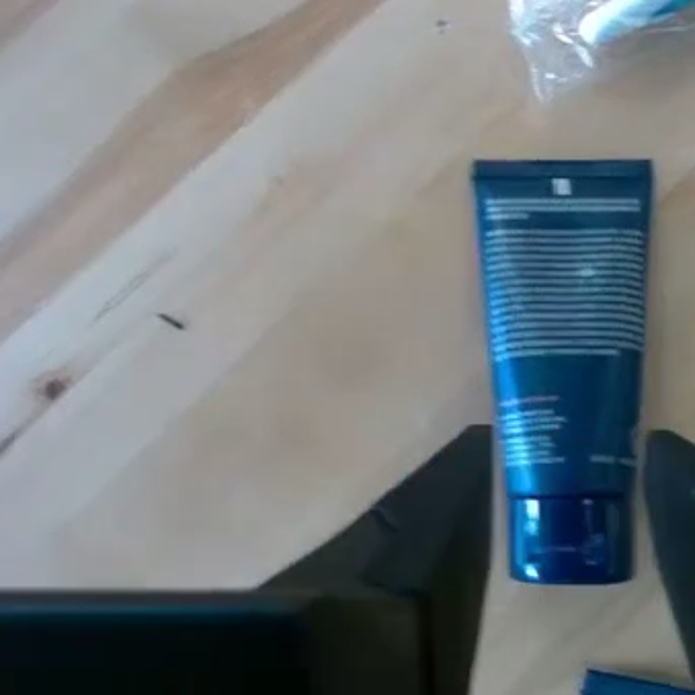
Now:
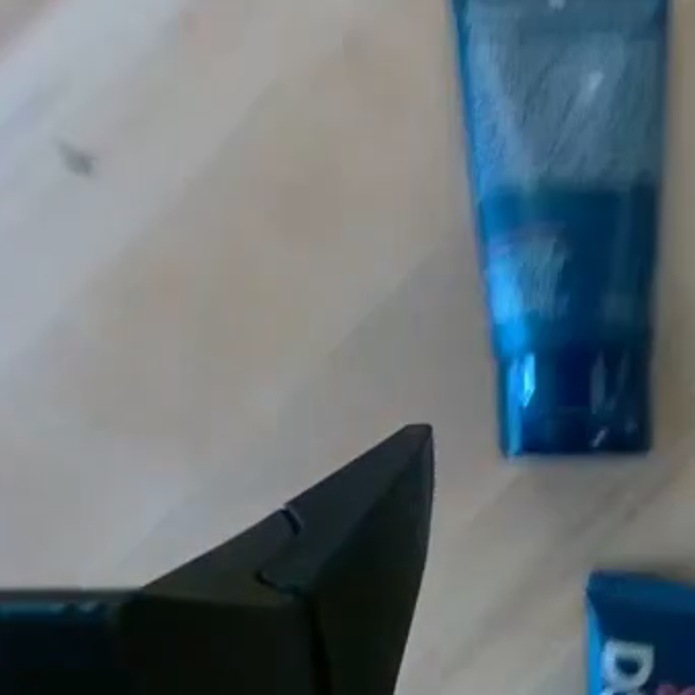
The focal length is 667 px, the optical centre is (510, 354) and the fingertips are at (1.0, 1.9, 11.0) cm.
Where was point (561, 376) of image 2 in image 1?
[557, 520]
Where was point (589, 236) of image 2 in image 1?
[580, 400]
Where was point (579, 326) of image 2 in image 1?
[571, 475]
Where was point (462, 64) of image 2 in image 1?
[482, 247]
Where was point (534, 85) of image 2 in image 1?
[541, 265]
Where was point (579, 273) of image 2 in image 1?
[572, 431]
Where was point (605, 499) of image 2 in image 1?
[594, 614]
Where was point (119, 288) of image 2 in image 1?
[201, 425]
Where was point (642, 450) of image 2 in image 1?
[625, 579]
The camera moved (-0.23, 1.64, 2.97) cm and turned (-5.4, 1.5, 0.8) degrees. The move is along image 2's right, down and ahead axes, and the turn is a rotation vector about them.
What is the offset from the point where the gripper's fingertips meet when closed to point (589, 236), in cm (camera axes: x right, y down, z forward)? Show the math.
In image 1: (580, 400)
Lens distortion: small
Corrected for the turn = (580, 400) rotated by (5.4, -1.5, -0.8) degrees = (562, 336)
Shift in y = 336 - 236 = 100 px
Pixels from centre = 336 - 354 = -18 px
Depth = (focal length · move down - pixels from centre · move ahead) / shift = (667 · 1.64 - (-18) · 2.97) / 100 = (1093.88 - (-53.46)) / 100 = 1147.34 / 100 = 11.5 cm
Right of the camera = (x - centre x) · depth / focal length = (589 - 510) · 11.5 / 667 = 1.4 cm
Down from the camera = (y - centre y) · depth / focal length = (236 - 354) · 11.5 / 667 = -2.0 cm
From the fingertips = (right, down, depth) - fingertips = (1.4, -2.0, 11.5) - (1.0, 1.9, 11.0) = (0.4, -3.9, 0.5) cm
Between the fingers? no
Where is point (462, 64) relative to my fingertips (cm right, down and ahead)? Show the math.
In image 1: (482, 247)
Lens distortion: small
Corrected for the turn = (482, 247) rotated by (5.4, -1.5, -0.8) degrees = (462, 182)
Shift in y = 182 - 64 = 118 px
Pixels from centre = 182 - 354 = -172 px
Depth = (focal length · move down - pixels from centre · move ahead) / shift = (667 · 1.64 - (-172) · 2.97) / 118 = (1093.88 - (-510.84)) / 118 = 1604.72 / 118 = 13.6 cm
Right of the camera = (x - centre x) · depth / focal length = (462 - 510) · 13.6 / 667 = -1.0 cm
Down from the camera = (y - centre y) · depth / focal length = (64 - 354) · 13.6 / 667 = -5.9 cm
From the fingertips = (right, down, depth) - fingertips = (-1.0, -5.9, 13.6) - (1.0, 1.9, 11.0) = (-2.0, -7.8, 2.6) cm
Between the fingers? no
